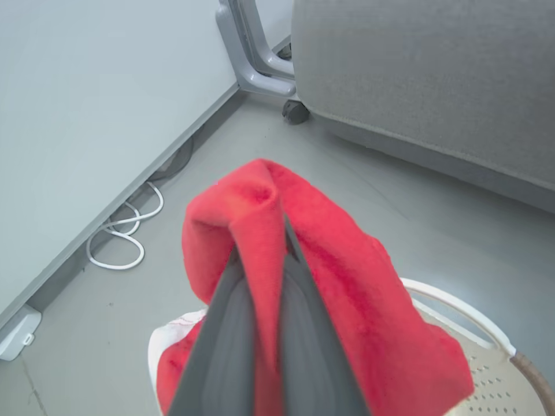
[request] camera to the spot at pixel (195, 106) distance pls
Answer in millimeters. Use a full sentence.
[reply] The image puts the spot at pixel (195, 106) at a depth of 612 millimetres.
[request] Guess how far the spot at pixel (401, 260) is from the lens. Answer in millimeters. Use a full sentence.
[reply] In camera coordinates, the spot at pixel (401, 260) has a depth of 449 millimetres.
[request] Estimate how far from the lens the spot at pixel (227, 309) is. Answer in millimeters. Use a full sentence.
[reply] The depth of the spot at pixel (227, 309) is 68 millimetres.
[request] I'd like to know which is nearer the camera: the spot at pixel (158, 174) or the spot at pixel (357, 111). Use a full sentence.
[reply] In the depth comparison of the spot at pixel (158, 174) and the spot at pixel (357, 111), the closer one is the spot at pixel (357, 111).
[request] So which is further, the spot at pixel (99, 204) or the spot at pixel (285, 142)? Use a full sentence.
[reply] Of the spot at pixel (99, 204) and the spot at pixel (285, 142), the more distant from the viewpoint is the spot at pixel (285, 142).
